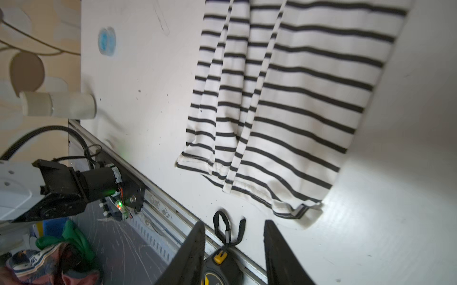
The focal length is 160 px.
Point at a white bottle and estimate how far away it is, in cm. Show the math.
Location: (59, 104)
Edge pixels: (57, 117), (59, 92)
Size in pixels = √((59 - 57)² + (117 - 92)²) = 25 px
True size ≈ 5.5 cm
Distance from the camera = focal length · true size / size in pixels = 160 · 5.5 / 25 = 35.2 cm
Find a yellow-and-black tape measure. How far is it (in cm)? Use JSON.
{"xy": [220, 266], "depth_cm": 6.3}
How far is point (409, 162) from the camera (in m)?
0.136
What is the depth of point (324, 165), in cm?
16.8
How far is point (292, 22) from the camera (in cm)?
16.9
